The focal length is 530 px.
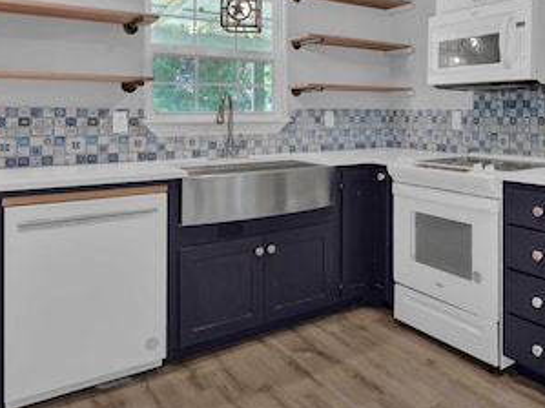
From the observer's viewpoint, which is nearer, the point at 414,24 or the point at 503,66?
the point at 503,66

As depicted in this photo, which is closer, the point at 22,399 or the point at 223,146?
the point at 22,399

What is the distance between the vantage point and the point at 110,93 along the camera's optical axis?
3.12 meters

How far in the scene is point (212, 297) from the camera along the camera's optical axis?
9.36 ft

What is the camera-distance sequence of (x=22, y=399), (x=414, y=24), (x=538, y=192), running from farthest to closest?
(x=414, y=24)
(x=22, y=399)
(x=538, y=192)

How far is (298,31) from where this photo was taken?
3598 millimetres

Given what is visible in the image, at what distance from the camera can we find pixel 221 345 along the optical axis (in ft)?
9.78

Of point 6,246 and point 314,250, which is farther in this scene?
point 314,250

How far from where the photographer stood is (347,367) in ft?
8.69

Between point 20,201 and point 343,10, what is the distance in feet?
8.01

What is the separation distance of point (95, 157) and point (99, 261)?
2.59ft

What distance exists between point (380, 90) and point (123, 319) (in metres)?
2.18

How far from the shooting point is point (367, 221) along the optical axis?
3264 mm

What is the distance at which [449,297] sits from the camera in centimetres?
266

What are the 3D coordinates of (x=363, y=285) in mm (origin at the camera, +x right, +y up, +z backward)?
(579, -497, -3331)

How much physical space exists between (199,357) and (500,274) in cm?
154

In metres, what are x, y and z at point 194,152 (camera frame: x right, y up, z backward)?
(-0.45, 0.33, -3.36)

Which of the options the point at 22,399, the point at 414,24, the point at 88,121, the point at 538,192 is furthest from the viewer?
the point at 414,24

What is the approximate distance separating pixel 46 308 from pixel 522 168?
7.42 ft

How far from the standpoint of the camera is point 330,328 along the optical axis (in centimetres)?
311

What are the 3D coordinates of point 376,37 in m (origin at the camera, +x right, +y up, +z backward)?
(0.79, 1.28, -3.91)

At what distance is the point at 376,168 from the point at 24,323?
187cm

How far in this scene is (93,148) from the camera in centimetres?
311
